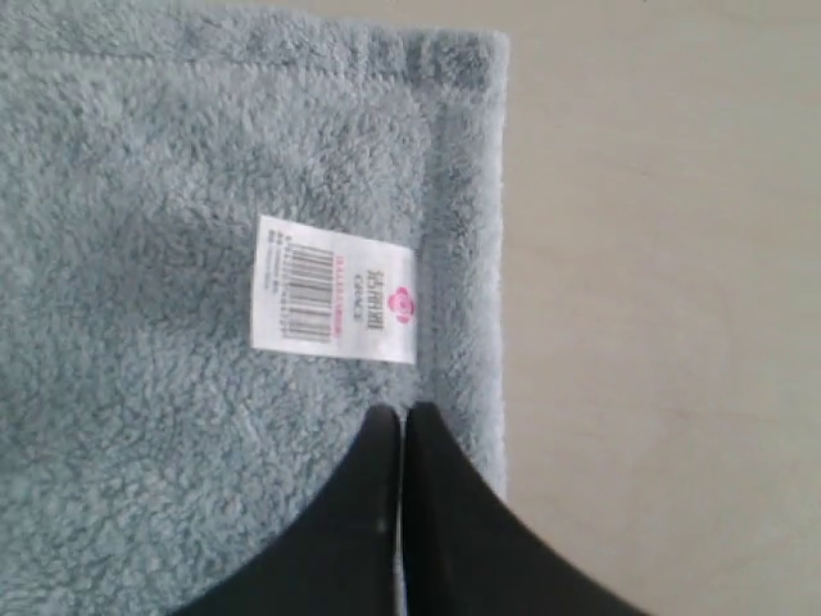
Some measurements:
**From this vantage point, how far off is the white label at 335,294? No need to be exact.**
15 centimetres.

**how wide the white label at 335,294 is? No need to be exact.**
3 centimetres.

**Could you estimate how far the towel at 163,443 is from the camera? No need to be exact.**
15 centimetres.

